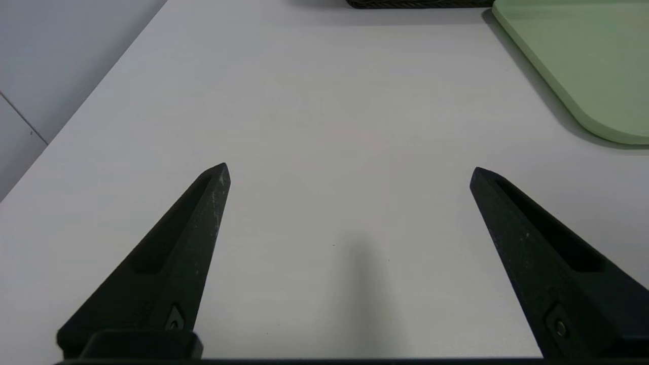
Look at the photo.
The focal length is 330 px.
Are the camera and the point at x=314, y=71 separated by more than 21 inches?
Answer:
no
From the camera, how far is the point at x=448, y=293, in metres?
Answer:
0.17
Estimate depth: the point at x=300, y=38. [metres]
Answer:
0.37
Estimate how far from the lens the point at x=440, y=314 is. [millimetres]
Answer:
167
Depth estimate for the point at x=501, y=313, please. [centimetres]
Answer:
17
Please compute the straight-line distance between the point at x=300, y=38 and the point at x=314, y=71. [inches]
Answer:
3
